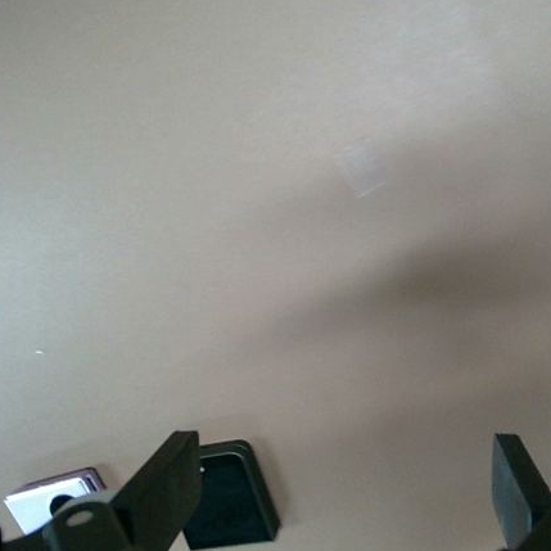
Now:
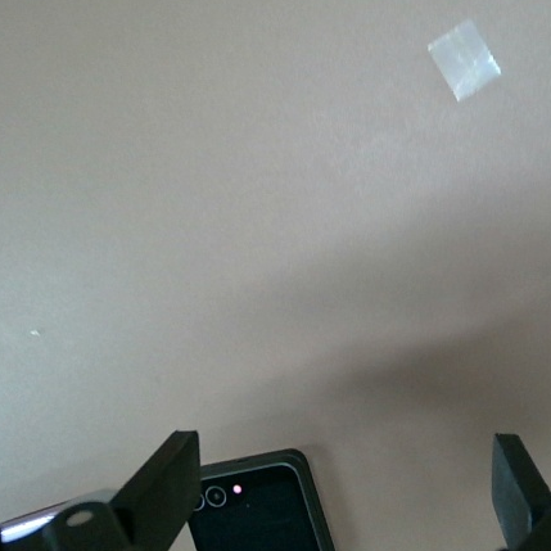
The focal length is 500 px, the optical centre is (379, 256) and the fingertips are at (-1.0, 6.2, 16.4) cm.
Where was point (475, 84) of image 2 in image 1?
[374, 189]
